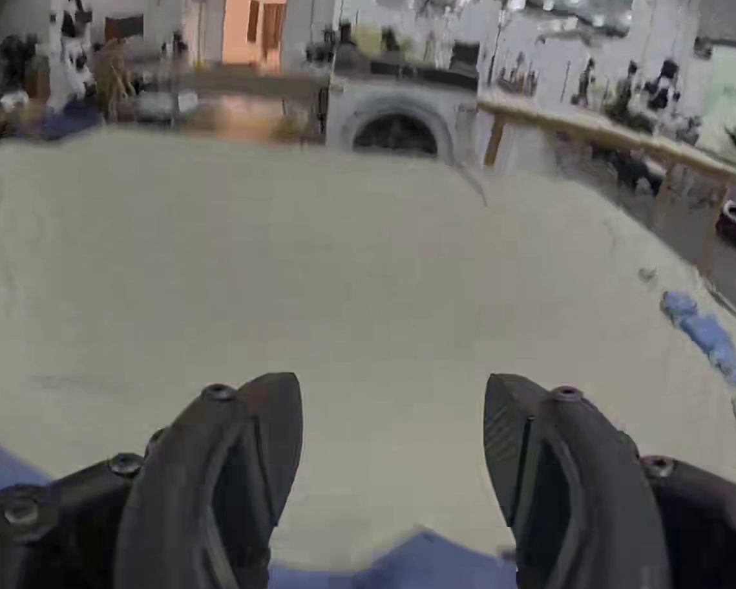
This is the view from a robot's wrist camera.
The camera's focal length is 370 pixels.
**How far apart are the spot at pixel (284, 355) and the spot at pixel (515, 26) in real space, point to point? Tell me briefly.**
About 326.8in apart.

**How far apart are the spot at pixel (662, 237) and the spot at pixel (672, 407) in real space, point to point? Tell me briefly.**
About 110.3in apart.

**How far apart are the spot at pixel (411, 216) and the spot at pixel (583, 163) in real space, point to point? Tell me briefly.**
About 175.5in apart.

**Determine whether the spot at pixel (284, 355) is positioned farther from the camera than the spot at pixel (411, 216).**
no

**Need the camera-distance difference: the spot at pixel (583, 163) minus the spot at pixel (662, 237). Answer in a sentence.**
My estimate is 65.2in.

